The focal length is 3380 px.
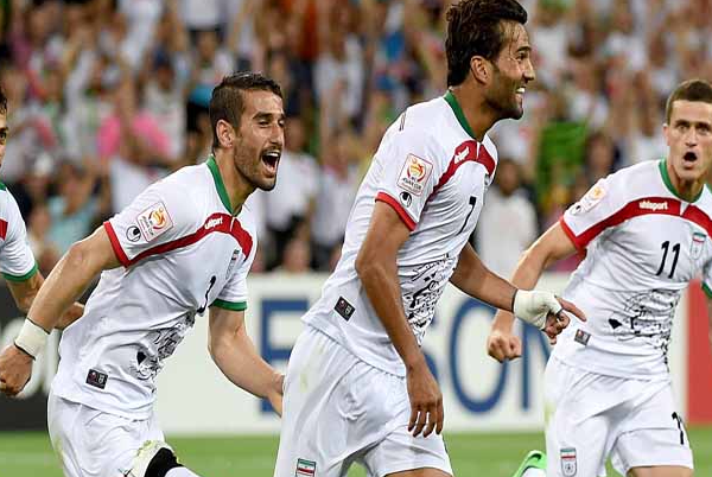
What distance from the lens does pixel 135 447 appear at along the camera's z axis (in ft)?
44.9

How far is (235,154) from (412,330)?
1571 mm

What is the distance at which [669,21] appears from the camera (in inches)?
1507

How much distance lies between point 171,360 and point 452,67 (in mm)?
15932

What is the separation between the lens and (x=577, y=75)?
3606cm

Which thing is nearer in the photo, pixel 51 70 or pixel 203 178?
pixel 203 178

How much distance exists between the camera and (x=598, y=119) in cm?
3562

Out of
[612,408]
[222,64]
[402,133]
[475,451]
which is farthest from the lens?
[222,64]

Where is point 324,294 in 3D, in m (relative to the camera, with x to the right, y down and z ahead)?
(-0.12, 0.22, 13.33)

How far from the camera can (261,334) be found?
2927 centimetres

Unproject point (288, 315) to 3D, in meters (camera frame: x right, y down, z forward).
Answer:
(-0.58, 0.66, 29.37)

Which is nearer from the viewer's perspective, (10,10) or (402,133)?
(402,133)

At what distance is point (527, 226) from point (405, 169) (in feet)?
62.3

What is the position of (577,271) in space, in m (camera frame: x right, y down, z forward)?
(1.09, 0.16, 16.68)

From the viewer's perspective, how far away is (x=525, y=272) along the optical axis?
615 inches

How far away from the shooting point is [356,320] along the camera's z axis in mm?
13023

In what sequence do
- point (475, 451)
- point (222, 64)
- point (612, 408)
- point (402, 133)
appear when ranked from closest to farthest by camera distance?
point (402, 133) → point (612, 408) → point (475, 451) → point (222, 64)

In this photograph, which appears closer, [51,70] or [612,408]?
[612,408]

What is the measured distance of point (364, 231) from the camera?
42.2ft

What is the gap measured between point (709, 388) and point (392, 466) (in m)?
18.3

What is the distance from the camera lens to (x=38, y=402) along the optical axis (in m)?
29.0

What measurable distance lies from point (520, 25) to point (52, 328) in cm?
222

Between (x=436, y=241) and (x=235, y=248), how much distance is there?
134cm
